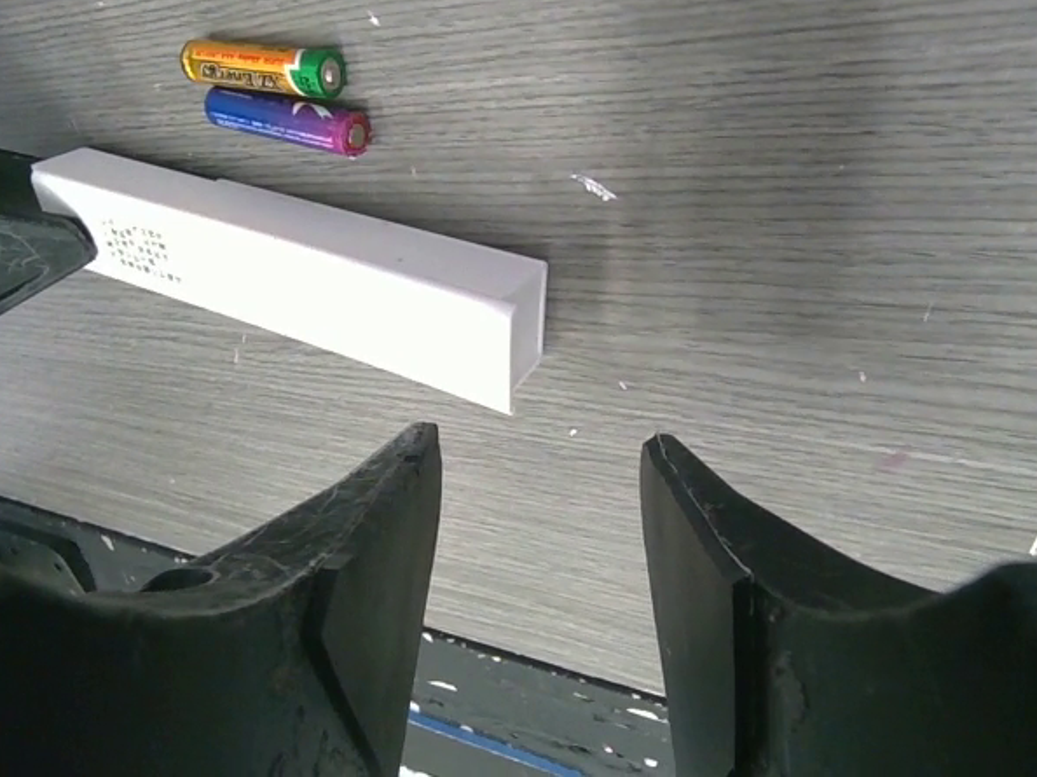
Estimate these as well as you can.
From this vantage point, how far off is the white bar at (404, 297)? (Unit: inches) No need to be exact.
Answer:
In this image, the depth of the white bar at (404, 297) is roughly 7in.
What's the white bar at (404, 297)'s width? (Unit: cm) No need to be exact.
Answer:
The white bar at (404, 297) measures 3cm across.
